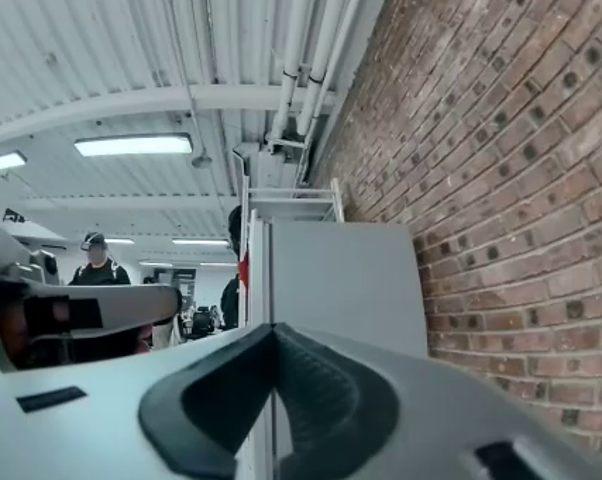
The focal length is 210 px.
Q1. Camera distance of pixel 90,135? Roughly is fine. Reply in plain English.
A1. Approximately 1571 millimetres.

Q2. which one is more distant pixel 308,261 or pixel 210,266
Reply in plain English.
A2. Pixel 210,266 is the farther one.

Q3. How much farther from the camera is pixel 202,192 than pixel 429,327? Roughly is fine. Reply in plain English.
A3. Around 2395 millimetres, I think.

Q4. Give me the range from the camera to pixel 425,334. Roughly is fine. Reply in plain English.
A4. Approximately 634 millimetres.

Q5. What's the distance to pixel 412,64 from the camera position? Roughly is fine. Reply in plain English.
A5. That's 661 millimetres.

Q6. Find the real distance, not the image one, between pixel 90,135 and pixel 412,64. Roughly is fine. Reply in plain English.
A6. Estimated: 3075 millimetres.

